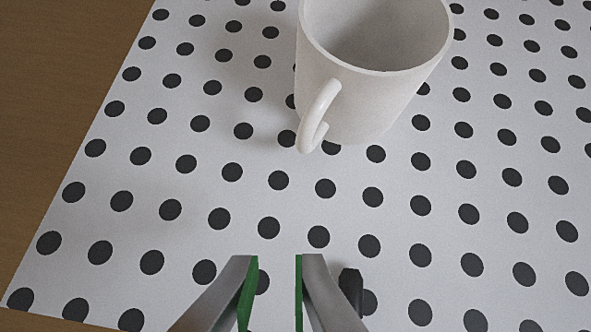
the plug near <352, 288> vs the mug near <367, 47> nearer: the plug
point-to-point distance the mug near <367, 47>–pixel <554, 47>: 19.6 cm
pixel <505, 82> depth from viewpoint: 24.7 cm
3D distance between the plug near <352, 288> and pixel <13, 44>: 156.0 cm
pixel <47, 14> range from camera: 112.7 cm
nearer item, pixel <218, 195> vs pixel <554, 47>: pixel <218, 195>
